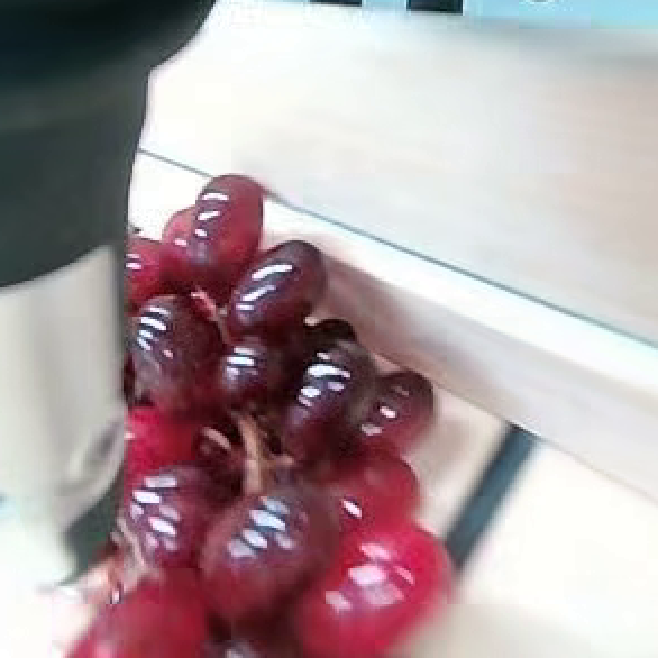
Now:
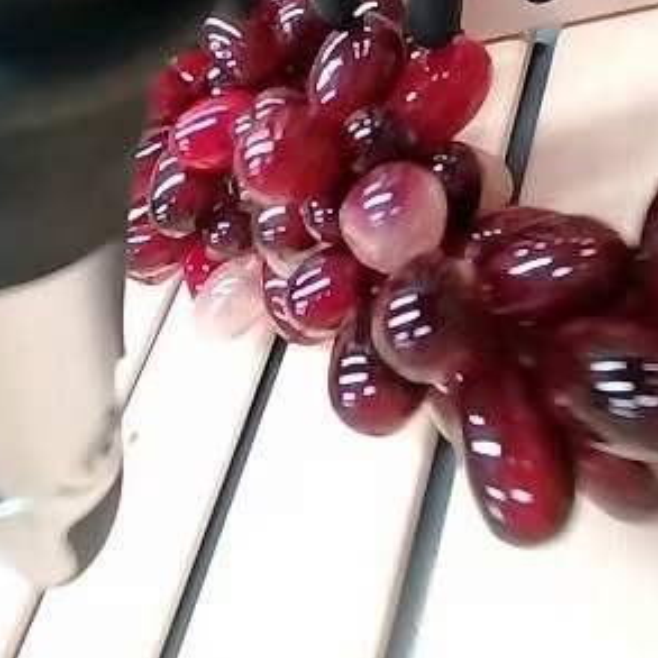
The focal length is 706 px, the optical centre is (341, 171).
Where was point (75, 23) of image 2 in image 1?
on the gripper
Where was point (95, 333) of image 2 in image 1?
on the gripper
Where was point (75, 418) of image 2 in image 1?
on the gripper
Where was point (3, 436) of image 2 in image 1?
on the gripper
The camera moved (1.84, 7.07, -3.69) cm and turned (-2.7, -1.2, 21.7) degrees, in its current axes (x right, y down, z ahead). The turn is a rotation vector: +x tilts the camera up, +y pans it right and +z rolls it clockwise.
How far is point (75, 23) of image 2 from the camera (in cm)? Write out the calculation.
Same point in image 1: it moves with the camera, so can't triangulate
Depth ≈ 5.3 cm
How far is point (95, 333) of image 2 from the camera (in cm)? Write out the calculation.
Same point in image 1: it moves with the camera, so can't triangulate
Depth ≈ 7.1 cm
